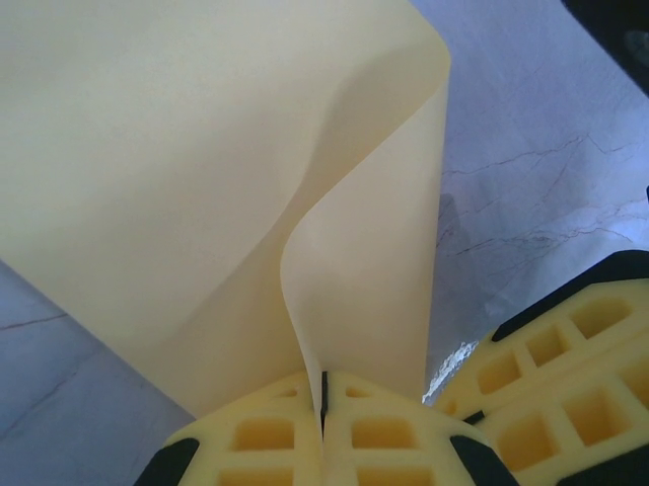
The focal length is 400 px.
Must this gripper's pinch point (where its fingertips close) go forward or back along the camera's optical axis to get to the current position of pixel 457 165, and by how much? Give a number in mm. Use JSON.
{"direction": "forward", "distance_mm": 23}

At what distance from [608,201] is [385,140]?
0.120 meters

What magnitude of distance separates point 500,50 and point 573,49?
1.69 inches

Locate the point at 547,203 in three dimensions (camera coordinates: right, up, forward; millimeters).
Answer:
(81, 15, 140)

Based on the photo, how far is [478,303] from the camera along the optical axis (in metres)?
0.124

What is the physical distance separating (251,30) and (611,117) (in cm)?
15.4

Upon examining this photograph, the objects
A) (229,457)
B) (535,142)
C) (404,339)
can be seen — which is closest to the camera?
(229,457)

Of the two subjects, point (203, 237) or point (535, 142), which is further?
point (535, 142)

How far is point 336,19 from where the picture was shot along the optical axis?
9.3 cm

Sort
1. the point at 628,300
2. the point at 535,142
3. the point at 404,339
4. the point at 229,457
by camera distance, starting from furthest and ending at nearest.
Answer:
the point at 535,142, the point at 404,339, the point at 628,300, the point at 229,457

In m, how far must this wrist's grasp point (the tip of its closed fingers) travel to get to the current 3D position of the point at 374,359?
0.018

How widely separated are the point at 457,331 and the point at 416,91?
0.070 metres

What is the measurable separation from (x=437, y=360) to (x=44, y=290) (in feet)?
0.323

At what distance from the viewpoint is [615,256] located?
9.0cm

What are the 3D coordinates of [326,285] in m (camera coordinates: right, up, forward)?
(0.002, -0.010, 0.095)

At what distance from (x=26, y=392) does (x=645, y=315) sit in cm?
10.9

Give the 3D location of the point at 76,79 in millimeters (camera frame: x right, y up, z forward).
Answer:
(-42, 28, 68)

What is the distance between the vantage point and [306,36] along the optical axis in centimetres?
8.9

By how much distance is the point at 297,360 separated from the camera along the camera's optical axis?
92 mm

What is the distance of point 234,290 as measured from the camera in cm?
8.3

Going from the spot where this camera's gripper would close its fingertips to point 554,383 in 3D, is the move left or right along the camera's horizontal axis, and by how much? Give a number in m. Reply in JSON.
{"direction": "right", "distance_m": 0.044}

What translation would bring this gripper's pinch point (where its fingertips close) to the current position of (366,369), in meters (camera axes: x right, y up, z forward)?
(0.012, 0.003, 0.010)

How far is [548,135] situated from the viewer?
138 millimetres

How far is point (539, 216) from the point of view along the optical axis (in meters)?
0.138

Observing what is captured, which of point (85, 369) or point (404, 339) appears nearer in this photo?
point (85, 369)

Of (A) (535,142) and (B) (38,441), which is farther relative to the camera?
(A) (535,142)

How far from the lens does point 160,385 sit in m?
0.077
